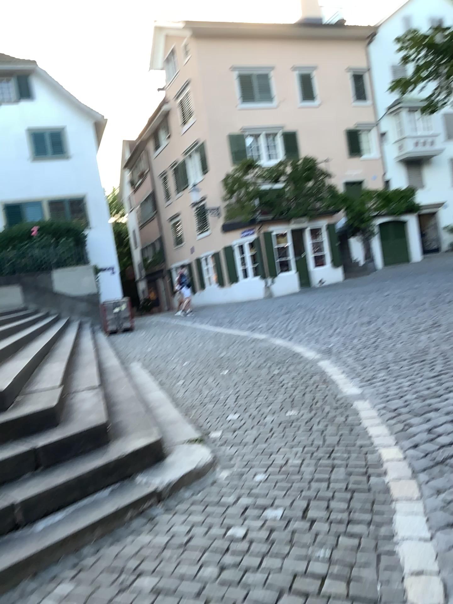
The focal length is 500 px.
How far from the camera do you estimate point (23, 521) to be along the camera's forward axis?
8.65 ft

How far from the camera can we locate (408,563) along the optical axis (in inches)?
81.8

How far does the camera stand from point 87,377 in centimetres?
498

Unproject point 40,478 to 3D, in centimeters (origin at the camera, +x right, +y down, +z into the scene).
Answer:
(-106, 105, 289)

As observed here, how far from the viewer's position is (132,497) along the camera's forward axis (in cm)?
283

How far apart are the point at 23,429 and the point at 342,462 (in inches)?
82.4

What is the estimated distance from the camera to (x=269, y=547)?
231 cm

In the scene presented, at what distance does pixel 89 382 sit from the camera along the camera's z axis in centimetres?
483

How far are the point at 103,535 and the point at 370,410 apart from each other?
7.76ft

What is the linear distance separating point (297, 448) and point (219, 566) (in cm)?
140

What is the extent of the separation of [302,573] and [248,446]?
159cm

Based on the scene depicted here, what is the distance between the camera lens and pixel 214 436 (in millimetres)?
3951

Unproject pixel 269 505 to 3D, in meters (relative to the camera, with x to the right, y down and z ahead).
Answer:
(0.24, 1.13, 2.72)

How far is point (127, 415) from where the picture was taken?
13.8 ft

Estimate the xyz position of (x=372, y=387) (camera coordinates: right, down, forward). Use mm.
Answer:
(1378, 856, 4719)

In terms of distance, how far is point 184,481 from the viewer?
311 centimetres
